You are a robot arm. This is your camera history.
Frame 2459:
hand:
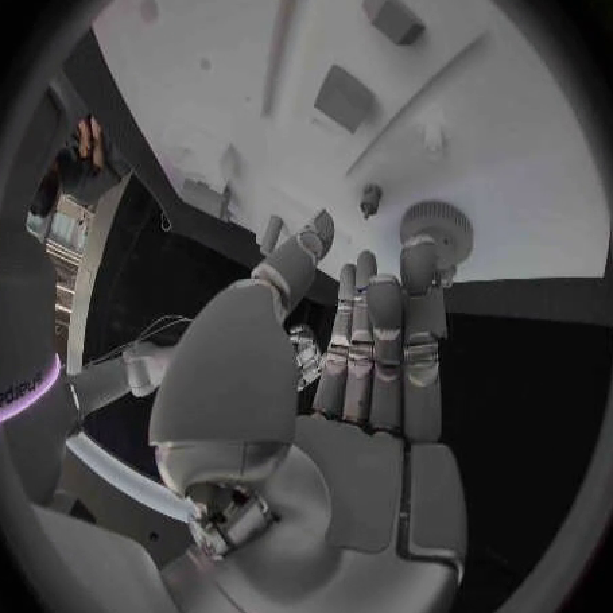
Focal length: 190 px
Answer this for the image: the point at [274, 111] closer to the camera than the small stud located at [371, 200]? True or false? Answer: true
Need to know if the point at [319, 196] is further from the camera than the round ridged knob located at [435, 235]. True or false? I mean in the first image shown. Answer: true
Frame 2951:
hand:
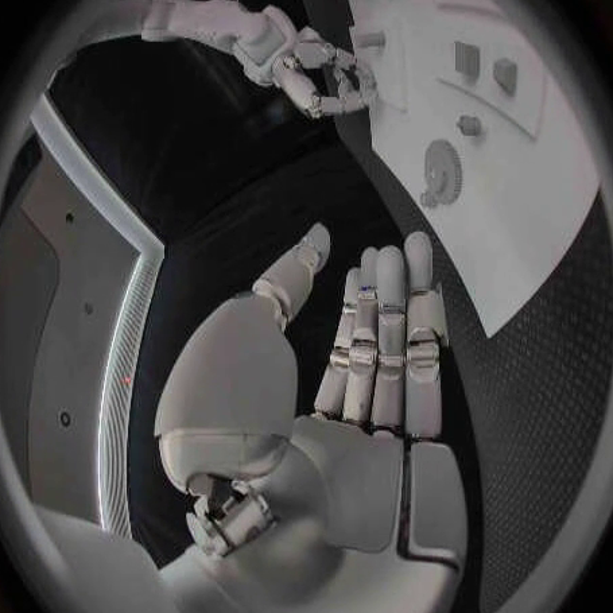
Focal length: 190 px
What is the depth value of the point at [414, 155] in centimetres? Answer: 21.2 cm
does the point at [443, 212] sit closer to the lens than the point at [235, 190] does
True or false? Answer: true
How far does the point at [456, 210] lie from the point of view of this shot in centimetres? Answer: 16.0 cm
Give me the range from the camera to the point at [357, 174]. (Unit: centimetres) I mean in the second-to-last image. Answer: 11.6 cm
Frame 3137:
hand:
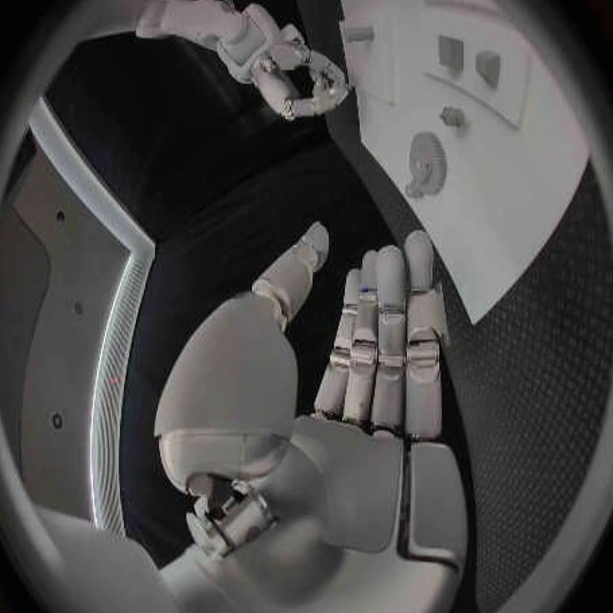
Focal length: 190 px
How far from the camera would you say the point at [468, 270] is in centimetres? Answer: 15.6 cm
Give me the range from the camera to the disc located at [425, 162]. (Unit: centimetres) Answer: 15.6 cm
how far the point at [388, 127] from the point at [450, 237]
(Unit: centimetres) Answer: 17.8 cm
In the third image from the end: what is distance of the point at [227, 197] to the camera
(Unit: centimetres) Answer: 19.9 cm
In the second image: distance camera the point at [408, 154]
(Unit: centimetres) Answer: 22.6 cm
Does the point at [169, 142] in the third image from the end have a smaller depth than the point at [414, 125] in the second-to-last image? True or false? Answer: true
